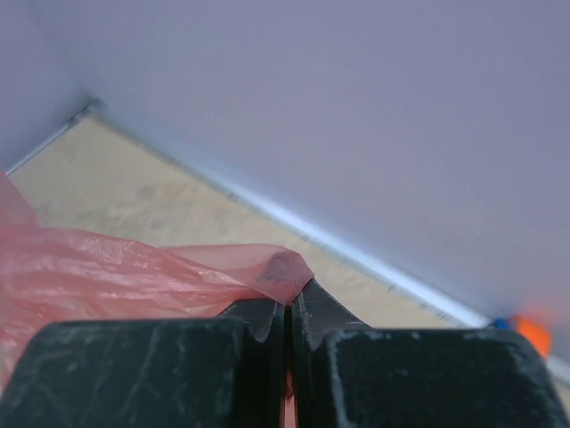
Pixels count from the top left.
Input: Measure pixel (417, 313) to pixel (117, 57), straight line.
[A] 32.3 centimetres [B] 53.2 centimetres [C] 87.4 centimetres
Output: B
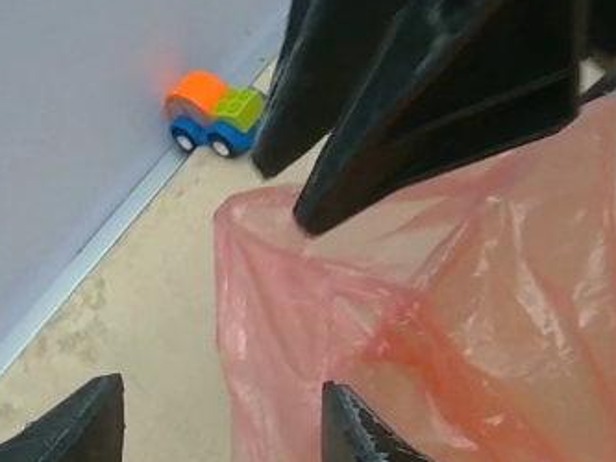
Input: Measure pixel (422, 372) to pixel (365, 429), straight line.
[A] 38.5 centimetres [B] 19.3 centimetres [C] 77.0 centimetres [D] 9.6 centimetres
Output: D
